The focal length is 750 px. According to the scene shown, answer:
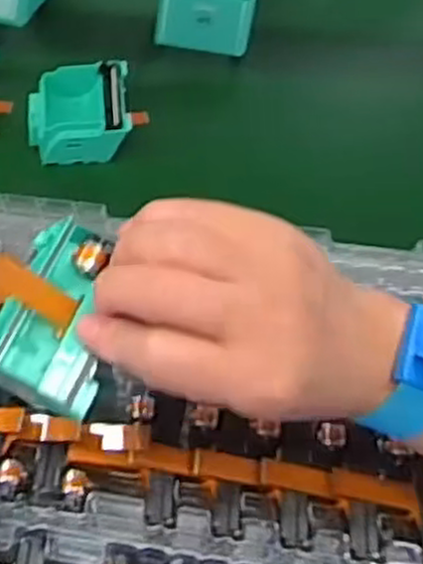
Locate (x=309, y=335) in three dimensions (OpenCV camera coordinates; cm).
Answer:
(3.4, 1.8, 28.5)

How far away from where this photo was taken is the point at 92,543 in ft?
1.272

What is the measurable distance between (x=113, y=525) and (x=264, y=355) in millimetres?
168

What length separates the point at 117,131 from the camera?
56.5cm

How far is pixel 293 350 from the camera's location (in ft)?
0.911

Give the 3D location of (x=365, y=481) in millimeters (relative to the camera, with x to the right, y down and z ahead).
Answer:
(75, 97, 408)

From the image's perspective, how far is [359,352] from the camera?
32.3cm

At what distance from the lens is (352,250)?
486mm

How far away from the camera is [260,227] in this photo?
0.299 m

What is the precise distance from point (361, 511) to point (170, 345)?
18.3 centimetres

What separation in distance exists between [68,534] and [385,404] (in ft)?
0.566

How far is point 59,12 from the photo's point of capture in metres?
0.667

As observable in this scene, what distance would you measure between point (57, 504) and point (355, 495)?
14.9 cm

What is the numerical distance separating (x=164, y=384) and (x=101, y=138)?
0.337 metres

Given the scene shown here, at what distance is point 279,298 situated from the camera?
27.8 cm

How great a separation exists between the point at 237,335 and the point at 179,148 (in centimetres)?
44.4

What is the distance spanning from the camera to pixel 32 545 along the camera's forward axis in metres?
0.383

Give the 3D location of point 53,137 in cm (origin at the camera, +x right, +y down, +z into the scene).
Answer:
(-12.3, -11.3, 56.7)
